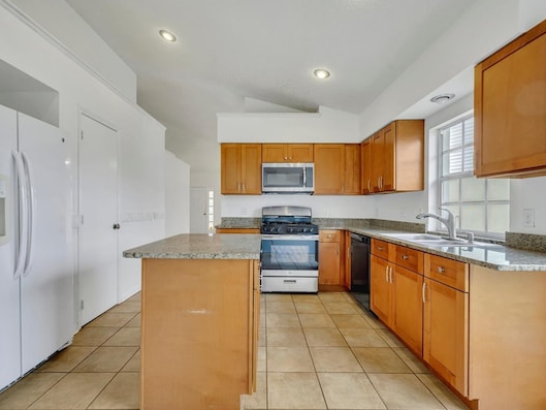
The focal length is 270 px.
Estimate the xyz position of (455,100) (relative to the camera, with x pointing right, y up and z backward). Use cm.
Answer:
(162, 92, -249)

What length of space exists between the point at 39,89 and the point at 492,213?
3825 mm

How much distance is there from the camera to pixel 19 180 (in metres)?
1.65

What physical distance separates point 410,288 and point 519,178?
1023 millimetres

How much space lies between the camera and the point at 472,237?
2148 mm

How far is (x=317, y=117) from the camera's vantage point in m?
4.07

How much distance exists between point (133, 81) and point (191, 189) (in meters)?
5.59

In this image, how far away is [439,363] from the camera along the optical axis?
1771mm

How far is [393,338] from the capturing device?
8.05 ft

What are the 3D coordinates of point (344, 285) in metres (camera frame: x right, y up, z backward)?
(0.97, -1.11, -3.77)

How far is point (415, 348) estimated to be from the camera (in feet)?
6.76

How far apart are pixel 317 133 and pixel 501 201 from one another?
2423 mm

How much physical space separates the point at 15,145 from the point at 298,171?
305 cm

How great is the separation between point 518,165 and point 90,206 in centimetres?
334

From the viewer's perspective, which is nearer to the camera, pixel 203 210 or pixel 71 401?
pixel 71 401

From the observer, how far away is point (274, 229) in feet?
12.1

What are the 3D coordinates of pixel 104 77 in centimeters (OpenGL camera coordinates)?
(-182, 137, -291)

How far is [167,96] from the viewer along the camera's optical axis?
4.81m

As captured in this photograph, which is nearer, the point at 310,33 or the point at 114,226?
the point at 310,33

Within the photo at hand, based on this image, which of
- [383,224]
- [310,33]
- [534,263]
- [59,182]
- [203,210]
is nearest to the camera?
[534,263]

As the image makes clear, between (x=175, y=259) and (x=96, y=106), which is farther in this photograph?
(x=96, y=106)

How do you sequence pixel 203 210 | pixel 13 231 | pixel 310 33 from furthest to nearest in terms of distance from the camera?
pixel 203 210 → pixel 310 33 → pixel 13 231

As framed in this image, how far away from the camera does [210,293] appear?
59.2 inches
